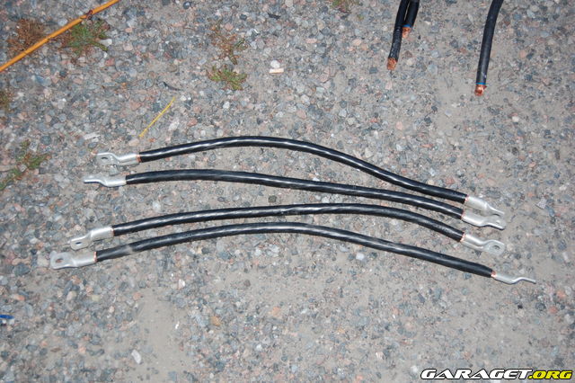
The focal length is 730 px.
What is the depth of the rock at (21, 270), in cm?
107.9
